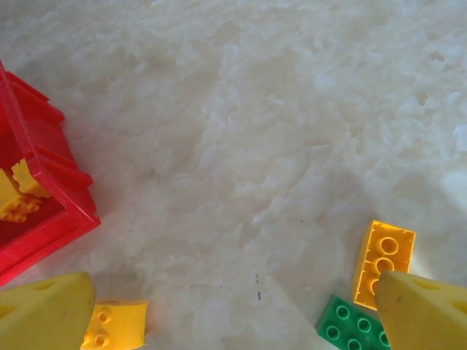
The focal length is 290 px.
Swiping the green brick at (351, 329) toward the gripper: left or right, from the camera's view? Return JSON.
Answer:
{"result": "left"}
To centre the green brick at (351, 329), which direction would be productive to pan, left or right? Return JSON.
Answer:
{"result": "right"}
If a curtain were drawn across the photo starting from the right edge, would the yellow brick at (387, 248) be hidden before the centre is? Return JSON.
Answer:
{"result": "yes"}
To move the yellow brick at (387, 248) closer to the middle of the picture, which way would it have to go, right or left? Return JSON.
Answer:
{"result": "left"}
